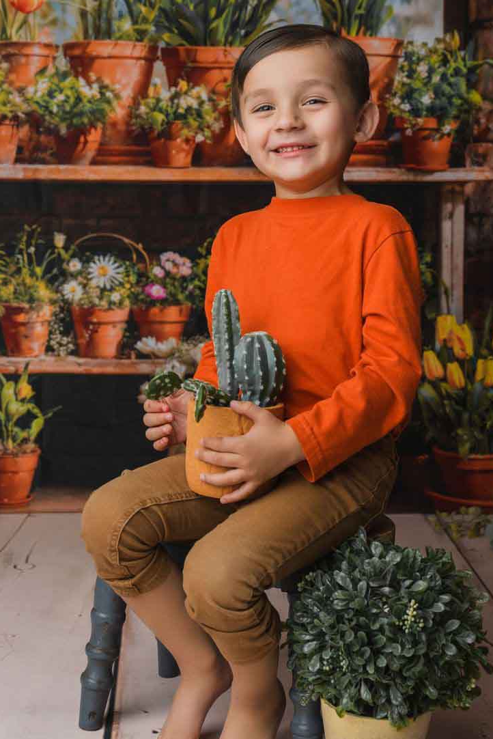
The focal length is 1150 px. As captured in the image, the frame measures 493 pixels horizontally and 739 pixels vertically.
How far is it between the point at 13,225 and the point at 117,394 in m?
0.54

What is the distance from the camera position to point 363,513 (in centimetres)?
177

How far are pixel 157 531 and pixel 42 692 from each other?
0.46 metres

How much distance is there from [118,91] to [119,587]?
5.33 ft

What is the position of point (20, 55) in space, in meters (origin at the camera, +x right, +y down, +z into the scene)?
(-0.60, -0.83, 3.00)

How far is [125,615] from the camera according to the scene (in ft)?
6.28

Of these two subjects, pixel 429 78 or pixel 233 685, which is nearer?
pixel 233 685

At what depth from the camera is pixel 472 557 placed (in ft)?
8.85

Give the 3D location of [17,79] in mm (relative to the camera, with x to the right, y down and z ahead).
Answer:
(-608, -769, 3014)

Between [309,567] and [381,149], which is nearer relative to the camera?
[309,567]

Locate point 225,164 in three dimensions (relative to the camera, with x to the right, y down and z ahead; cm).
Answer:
(-6, -55, 305)

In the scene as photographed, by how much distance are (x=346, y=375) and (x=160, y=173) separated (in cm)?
135

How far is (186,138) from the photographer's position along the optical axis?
2.97 m

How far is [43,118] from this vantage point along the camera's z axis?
3.03m

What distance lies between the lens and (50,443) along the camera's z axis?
10.5 ft

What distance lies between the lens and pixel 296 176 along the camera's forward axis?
176cm

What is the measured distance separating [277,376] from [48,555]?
4.09 ft

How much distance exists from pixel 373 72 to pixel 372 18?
17cm

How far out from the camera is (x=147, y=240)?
3.16 meters

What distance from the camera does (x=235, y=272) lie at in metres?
1.87
